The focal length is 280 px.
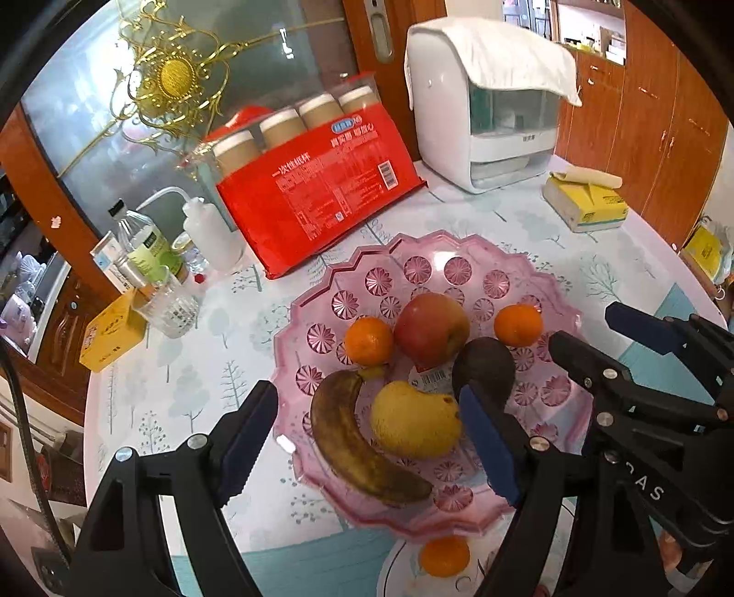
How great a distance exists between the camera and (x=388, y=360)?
0.832ft

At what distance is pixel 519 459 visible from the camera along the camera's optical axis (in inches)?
2.53

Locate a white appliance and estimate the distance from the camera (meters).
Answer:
(491,120), 0.306 meters

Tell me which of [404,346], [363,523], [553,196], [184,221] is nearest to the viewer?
[363,523]

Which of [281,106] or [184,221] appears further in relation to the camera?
[184,221]

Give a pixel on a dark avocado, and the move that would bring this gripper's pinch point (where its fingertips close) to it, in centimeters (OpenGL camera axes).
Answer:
[484,370], offset (9.4, -1.2, -7.4)

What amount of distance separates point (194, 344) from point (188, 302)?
0.211 ft

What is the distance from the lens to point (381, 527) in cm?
14.3

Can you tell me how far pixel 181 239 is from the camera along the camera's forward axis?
1.322ft

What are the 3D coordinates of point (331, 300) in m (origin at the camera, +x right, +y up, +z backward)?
(-0.033, 0.011, -0.277)

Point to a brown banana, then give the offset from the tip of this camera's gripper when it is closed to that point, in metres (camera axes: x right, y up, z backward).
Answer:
[357,441], offset (-0.005, -0.054, -0.047)

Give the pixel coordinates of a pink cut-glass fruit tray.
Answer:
(464, 271)

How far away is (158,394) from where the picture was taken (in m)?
0.309

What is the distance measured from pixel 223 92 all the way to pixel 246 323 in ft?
1.269

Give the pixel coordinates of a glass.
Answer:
(169, 308)

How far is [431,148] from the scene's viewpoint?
1.355 feet

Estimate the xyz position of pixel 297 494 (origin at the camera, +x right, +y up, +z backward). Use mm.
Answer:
(-64, -173, -221)

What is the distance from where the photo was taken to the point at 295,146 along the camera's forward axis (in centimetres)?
29.9

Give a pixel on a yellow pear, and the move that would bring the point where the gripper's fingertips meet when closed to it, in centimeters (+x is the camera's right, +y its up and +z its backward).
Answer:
[413, 425], offset (3.4, -4.4, -5.3)

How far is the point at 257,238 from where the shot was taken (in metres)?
0.331

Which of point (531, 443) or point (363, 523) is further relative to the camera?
point (363, 523)

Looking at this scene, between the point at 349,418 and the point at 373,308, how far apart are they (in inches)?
5.05

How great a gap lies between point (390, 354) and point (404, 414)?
0.072 m
